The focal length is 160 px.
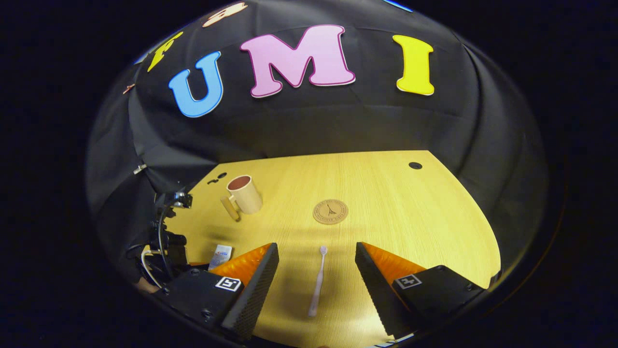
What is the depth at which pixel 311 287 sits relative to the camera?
21.0 cm

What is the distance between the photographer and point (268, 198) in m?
0.456

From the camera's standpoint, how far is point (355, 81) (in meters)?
0.404

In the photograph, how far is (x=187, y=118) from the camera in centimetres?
51.8

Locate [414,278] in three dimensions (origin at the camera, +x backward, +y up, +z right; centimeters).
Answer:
(-5.9, -6.9, 6.4)

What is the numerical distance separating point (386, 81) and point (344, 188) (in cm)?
43.8

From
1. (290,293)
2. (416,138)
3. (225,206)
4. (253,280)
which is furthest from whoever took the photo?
(416,138)

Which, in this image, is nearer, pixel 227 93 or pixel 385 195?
pixel 385 195

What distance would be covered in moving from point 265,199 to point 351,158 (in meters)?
0.365

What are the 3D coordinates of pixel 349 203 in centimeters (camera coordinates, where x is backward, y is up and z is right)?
(-38.3, -7.3, 10.0)

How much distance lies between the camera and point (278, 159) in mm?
688

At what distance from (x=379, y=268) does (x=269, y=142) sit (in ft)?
2.117

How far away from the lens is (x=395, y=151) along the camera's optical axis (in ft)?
1.909

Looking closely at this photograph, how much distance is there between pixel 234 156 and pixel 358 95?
63.5cm

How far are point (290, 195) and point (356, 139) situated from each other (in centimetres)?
35.6

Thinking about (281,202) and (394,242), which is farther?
(281,202)

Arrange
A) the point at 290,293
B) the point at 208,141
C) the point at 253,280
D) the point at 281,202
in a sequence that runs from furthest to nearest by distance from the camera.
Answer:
the point at 208,141 > the point at 281,202 > the point at 290,293 > the point at 253,280

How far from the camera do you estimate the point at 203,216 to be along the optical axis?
41.5 cm

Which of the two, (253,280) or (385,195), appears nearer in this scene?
(253,280)

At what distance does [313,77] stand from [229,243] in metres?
0.606

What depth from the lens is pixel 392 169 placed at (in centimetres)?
47.4

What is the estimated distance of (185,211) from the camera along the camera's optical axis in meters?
0.444

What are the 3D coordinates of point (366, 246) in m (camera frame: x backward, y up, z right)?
(-0.127, -0.073, 0.053)
